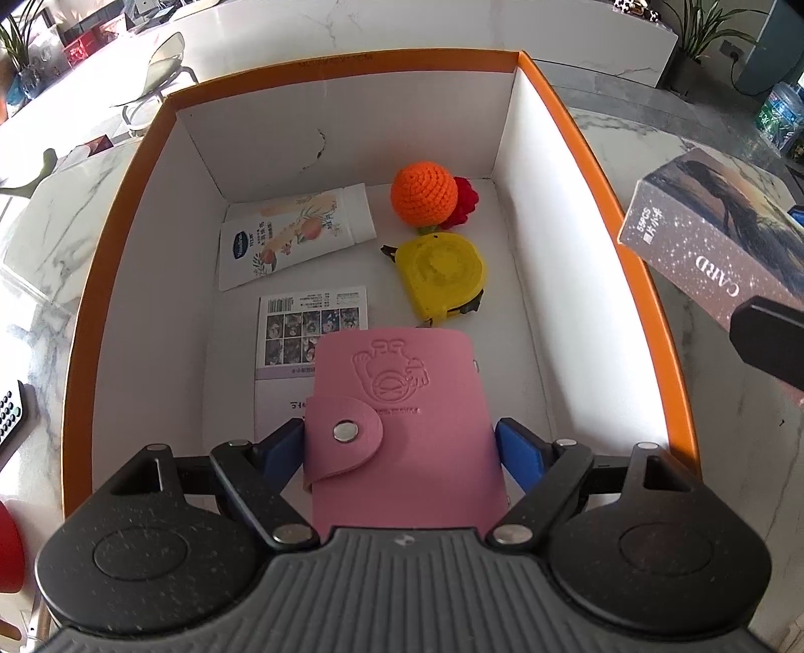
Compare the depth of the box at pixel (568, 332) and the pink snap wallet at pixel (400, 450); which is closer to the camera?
The pink snap wallet is nearer.

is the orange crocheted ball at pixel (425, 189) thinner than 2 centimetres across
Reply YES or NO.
NO

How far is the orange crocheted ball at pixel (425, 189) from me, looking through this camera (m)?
About 0.212 metres from the camera.

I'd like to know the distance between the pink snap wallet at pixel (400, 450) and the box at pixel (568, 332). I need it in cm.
It's about 10.4 centimetres.

